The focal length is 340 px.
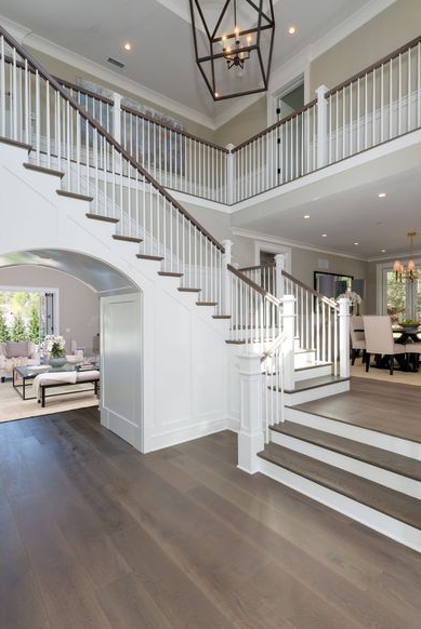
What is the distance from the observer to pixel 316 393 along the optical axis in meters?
4.11

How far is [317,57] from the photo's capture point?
6.12 meters

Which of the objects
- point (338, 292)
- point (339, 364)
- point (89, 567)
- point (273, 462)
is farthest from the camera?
point (338, 292)

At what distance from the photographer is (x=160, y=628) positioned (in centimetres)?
166

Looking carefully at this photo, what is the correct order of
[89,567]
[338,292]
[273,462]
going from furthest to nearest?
1. [338,292]
2. [273,462]
3. [89,567]

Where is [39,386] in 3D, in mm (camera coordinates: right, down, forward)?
(-3022, 1269, 6001)

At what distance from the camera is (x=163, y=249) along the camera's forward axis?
4199mm

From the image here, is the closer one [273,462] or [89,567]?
[89,567]

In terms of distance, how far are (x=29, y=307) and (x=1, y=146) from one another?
9021mm

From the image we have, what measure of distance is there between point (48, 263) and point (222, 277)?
227cm

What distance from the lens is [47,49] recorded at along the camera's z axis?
5909 millimetres

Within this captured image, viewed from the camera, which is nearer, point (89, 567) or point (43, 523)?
point (89, 567)

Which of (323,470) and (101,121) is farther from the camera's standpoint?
(101,121)

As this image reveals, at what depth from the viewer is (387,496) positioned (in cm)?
246

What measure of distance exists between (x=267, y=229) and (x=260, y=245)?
574 mm

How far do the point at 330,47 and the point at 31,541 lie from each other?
313 inches

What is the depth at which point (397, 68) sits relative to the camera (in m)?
4.99

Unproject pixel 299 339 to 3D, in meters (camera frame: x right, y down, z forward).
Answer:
(1.30, 0.37, 4.93)

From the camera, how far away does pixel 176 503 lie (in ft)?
9.03

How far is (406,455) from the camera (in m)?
2.74

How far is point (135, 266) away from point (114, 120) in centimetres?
218

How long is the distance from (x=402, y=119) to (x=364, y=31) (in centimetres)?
214

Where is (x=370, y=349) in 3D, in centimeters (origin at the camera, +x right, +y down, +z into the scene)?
(278, 61, 582)
